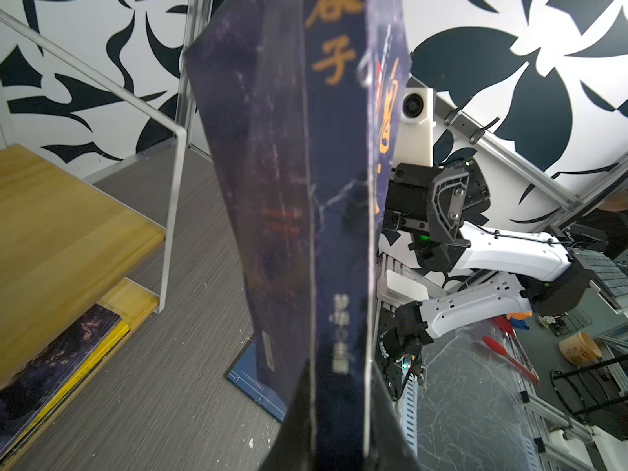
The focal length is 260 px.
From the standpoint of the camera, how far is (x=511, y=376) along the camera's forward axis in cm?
78.3

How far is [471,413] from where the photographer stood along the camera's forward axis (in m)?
0.64

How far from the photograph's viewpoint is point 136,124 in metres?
0.69

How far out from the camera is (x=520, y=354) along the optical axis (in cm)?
85.5

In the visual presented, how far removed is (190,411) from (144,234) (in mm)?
270

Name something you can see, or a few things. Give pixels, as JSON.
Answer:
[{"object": "book", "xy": [298, 204]}]

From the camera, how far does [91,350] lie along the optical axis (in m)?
0.37

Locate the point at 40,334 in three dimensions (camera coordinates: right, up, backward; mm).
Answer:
(-236, -80, -253)

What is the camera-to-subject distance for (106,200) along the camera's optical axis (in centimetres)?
35.5

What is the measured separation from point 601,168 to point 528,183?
0.14 m

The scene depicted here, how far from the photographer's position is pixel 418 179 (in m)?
0.25

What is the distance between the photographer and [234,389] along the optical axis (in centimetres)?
47.4

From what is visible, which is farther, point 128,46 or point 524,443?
point 524,443

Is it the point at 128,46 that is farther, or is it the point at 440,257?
the point at 128,46

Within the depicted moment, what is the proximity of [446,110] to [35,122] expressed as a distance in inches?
31.46

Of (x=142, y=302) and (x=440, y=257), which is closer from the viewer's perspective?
(x=440, y=257)

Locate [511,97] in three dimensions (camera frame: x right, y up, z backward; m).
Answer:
(0.432, 0.283, -0.532)

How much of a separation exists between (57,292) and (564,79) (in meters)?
0.86
